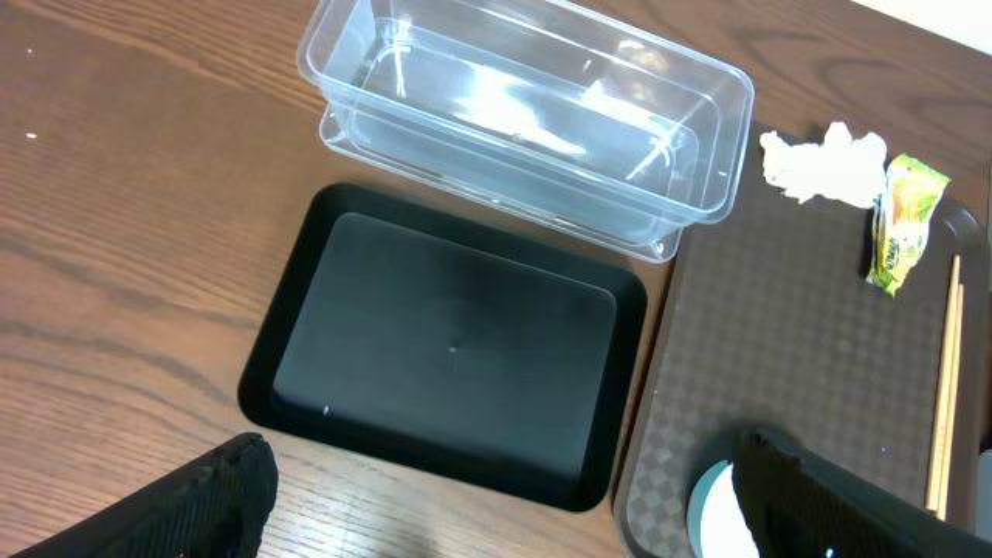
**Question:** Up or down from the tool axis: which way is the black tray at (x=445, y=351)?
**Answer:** down

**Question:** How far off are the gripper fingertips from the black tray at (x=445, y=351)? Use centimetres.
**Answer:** about 30.8 cm

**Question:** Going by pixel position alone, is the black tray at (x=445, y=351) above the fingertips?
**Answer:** yes

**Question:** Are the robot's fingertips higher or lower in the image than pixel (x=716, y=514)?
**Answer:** higher

